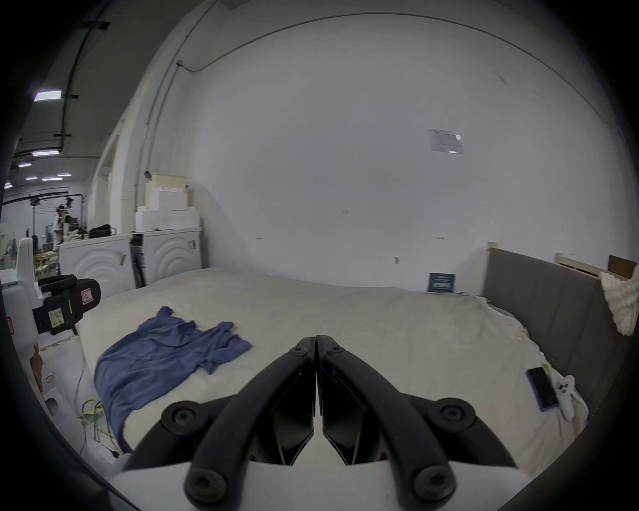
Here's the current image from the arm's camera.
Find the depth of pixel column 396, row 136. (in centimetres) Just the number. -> 97.4
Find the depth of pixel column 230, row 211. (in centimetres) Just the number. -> 144.7
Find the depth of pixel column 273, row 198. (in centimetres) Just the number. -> 130.2
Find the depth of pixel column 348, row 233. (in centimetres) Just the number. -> 116.8
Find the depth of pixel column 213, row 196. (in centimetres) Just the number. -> 149.7
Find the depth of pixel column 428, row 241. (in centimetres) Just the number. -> 101.7
